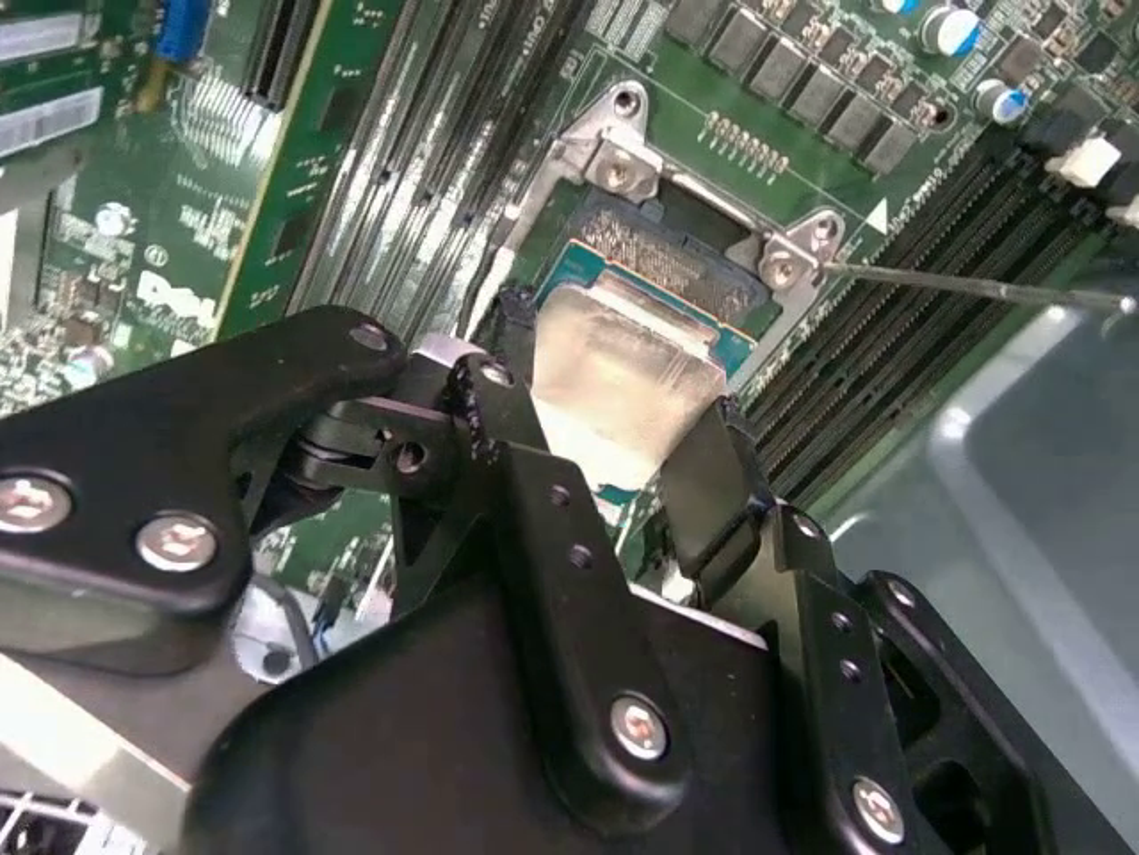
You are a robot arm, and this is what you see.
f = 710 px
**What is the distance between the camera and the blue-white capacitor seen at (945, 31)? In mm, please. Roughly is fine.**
136 millimeters

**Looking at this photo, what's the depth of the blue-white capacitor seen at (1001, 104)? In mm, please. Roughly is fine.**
144 millimeters

